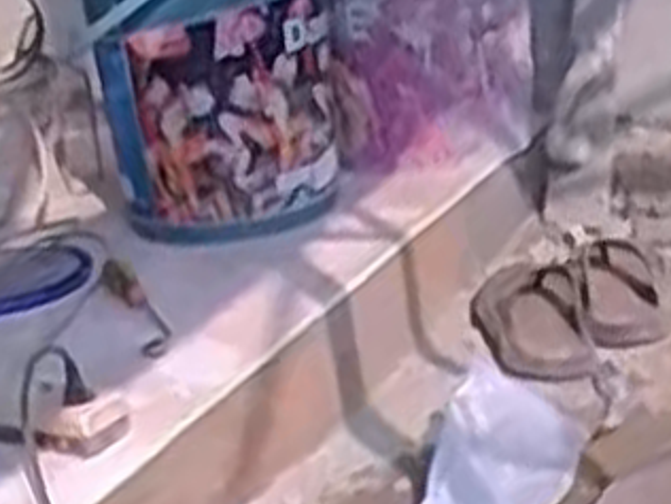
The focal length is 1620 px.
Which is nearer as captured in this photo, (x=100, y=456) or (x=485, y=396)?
(x=100, y=456)

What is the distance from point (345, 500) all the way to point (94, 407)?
0.295 meters

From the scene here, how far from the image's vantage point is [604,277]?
1.954 metres

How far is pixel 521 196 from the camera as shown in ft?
7.022

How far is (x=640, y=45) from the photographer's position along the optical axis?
213.6 centimetres

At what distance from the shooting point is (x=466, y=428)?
1.552m

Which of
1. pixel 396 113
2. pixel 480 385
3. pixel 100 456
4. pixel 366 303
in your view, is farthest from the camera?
pixel 396 113

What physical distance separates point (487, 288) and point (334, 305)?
316mm

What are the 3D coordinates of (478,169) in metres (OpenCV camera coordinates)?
(0.177, -0.102, 2.021)

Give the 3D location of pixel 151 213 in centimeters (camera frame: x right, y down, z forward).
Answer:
(-21.7, -4.5, 190.7)

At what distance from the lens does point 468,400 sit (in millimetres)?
1548

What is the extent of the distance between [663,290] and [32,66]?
85.0 centimetres

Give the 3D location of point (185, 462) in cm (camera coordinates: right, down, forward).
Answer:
(-13.5, 18.9, 144.5)

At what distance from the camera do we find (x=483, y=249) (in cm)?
202.9

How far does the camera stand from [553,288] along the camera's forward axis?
1911mm

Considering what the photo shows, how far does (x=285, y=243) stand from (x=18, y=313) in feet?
1.016

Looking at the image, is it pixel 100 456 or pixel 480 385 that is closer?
pixel 100 456

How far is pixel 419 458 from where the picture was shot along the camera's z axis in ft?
5.036

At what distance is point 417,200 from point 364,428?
0.362 meters

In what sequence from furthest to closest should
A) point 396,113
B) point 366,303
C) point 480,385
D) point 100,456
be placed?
point 396,113, point 366,303, point 480,385, point 100,456

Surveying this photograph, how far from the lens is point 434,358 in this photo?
184.9cm

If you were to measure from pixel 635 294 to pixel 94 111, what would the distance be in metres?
0.770
